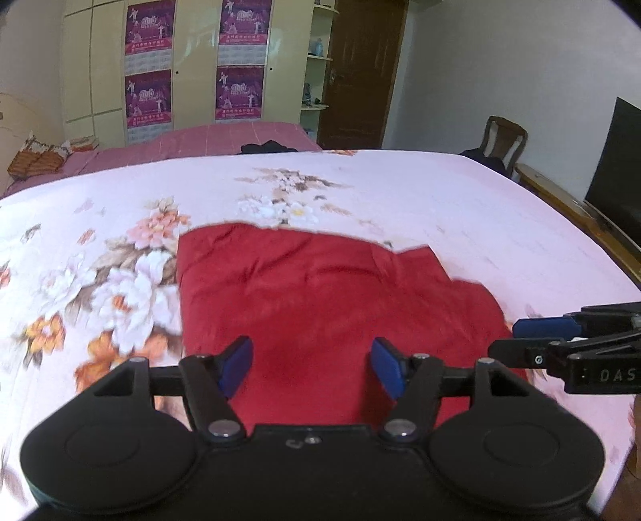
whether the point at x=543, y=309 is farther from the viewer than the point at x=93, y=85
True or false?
False.
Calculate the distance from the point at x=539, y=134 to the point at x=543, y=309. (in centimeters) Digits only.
202
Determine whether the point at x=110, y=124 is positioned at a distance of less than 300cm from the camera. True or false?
True.
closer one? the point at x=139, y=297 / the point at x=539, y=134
point at x=139, y=297
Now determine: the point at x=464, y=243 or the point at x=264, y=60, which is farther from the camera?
point at x=264, y=60
